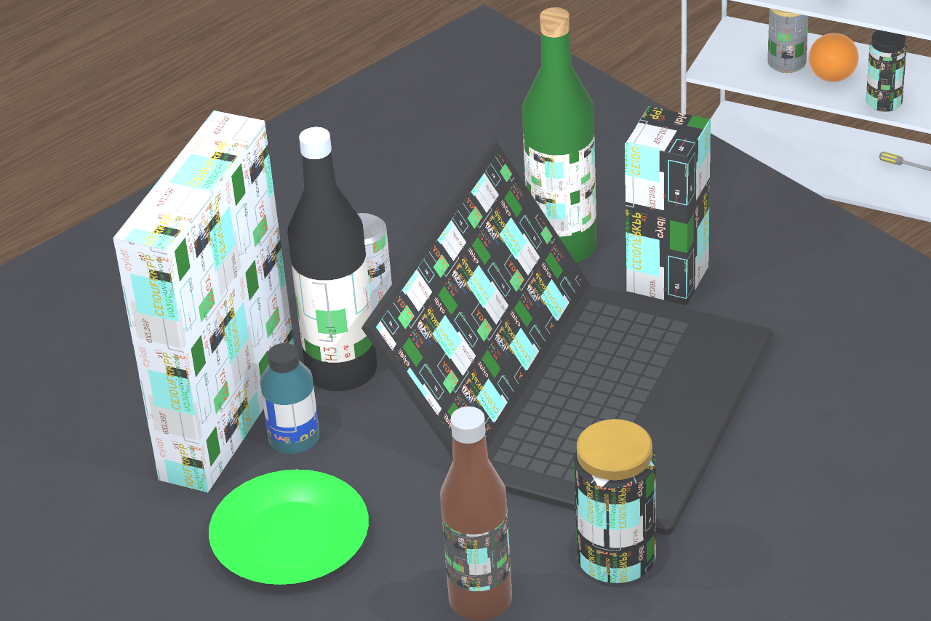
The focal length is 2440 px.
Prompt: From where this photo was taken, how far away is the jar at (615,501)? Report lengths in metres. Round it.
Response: 2.2 m

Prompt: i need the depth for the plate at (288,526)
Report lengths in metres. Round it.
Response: 2.4 m

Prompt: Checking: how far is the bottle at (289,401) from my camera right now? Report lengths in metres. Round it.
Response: 2.4 m

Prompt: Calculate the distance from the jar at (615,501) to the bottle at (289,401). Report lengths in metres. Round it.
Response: 0.4 m

